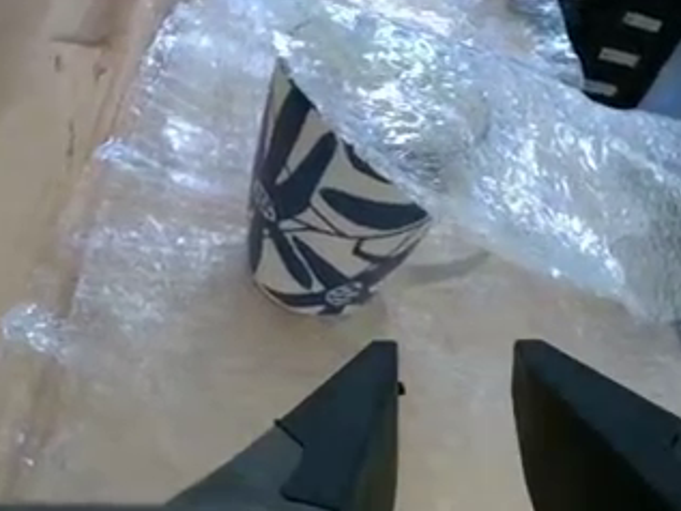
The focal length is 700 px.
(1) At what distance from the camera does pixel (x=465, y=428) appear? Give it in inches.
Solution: 11.4in
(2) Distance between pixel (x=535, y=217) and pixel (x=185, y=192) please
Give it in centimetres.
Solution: 17.7cm
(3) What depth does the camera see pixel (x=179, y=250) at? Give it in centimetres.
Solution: 31.6cm
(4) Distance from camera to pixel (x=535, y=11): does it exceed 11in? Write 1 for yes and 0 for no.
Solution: 1
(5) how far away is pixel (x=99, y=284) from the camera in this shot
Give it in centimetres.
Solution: 29.3cm
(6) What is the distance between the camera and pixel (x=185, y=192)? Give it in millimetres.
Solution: 343mm
